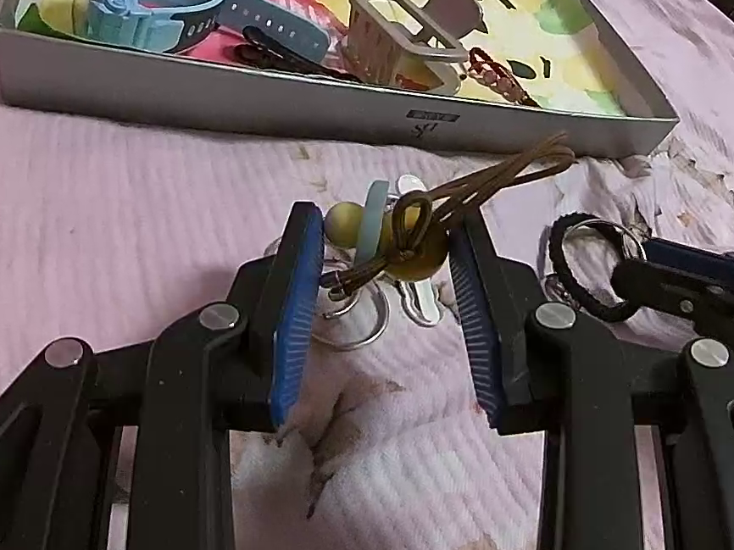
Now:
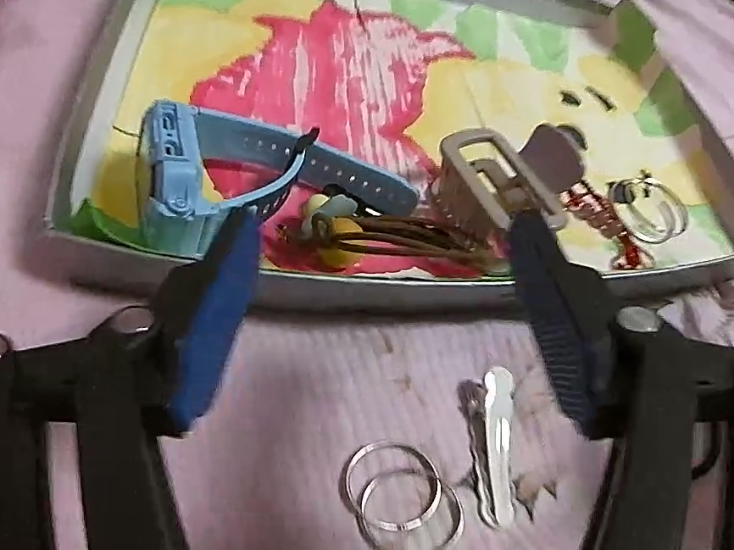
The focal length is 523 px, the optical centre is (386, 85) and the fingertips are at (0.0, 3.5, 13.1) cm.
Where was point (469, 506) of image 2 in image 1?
[394, 301]
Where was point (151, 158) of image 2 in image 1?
out of view
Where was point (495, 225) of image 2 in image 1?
[400, 51]
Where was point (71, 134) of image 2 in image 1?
out of view
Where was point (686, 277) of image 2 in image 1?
[586, 132]
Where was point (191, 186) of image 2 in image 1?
out of view
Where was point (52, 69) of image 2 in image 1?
out of view
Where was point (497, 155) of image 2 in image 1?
[402, 12]
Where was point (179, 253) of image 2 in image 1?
[116, 44]
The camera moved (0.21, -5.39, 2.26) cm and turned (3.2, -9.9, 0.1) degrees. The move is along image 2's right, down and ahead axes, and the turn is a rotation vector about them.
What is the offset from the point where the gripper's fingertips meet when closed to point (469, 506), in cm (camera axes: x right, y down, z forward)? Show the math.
In image 1: (394, 301)
Lens distortion: too large to triangulate
Depth: about 11.6 cm
Right of the camera: about 2.5 cm
Down from the camera: about 12.4 cm
Offset = (right, down, depth) - fingertips = (2.5, 12.4, 11.6) - (0.0, 3.5, 13.1) = (2.5, 8.9, -1.5) cm
Would closing now pinch that exact spot? no
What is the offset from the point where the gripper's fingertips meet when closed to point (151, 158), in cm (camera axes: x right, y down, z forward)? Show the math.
In image 1: out of view, so can't triangulate
Depth: about 15.2 cm
Right of the camera: about -7.4 cm
Down from the camera: about 2.3 cm
Offset = (right, down, depth) - fingertips = (-7.4, 2.3, 15.2) - (0.0, 3.5, 13.1) = (-7.4, -1.2, 2.1) cm
Would closing now pinch that exact spot? no
